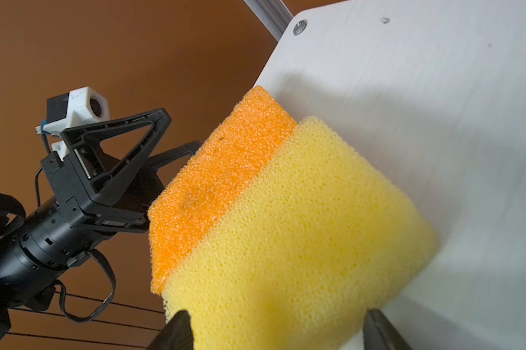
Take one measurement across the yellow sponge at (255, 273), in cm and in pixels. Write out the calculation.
Actual span ≈ 7.3 cm
Edges: (207, 231), (338, 347)
Span in the image = √((338 - 207)² + (347 - 231)²) = 175 px
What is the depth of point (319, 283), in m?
0.102
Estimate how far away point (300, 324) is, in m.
0.101
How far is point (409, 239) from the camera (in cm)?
9.9
